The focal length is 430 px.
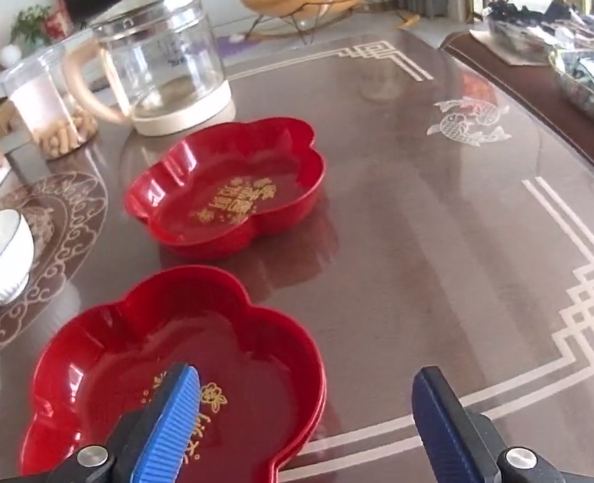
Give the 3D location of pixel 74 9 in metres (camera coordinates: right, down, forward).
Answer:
(-1.560, -1.651, 2.383)

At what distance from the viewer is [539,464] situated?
0.07 meters

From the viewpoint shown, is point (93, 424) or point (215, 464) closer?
point (215, 464)

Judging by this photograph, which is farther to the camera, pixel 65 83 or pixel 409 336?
pixel 65 83

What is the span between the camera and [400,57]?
0.57m

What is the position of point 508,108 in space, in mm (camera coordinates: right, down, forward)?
(239, -154, 428)

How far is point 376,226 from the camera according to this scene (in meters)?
0.33

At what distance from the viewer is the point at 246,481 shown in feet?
0.65

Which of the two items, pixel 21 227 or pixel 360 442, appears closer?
pixel 360 442

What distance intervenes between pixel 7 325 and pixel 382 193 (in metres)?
0.37

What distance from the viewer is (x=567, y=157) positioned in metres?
0.35

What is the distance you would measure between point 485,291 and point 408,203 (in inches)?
4.18

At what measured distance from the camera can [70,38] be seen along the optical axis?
2.42 m

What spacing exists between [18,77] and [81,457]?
63.1 centimetres

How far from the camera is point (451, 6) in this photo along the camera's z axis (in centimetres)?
213.0

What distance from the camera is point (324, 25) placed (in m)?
2.06

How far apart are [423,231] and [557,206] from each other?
4.78 inches

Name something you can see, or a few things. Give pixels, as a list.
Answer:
- glass kettle (155, 59)
